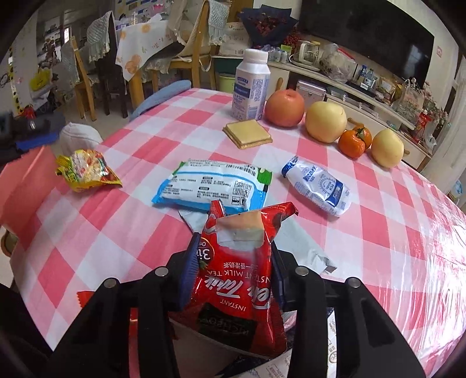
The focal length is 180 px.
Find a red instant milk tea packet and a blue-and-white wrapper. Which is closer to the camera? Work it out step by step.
Red instant milk tea packet: pixel (241, 279), depth ≈ 8.8 cm
Blue-and-white wrapper: pixel (215, 186), depth ≈ 16.1 cm
Depths: 8.8 < 16.1
Answer: red instant milk tea packet
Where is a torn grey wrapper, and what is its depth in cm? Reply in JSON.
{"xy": [308, 253], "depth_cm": 13.6}
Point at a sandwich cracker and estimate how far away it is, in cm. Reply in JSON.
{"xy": [247, 134], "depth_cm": 26.8}
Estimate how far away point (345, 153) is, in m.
0.281
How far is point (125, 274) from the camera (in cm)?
12.9
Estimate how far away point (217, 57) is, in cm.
116.2
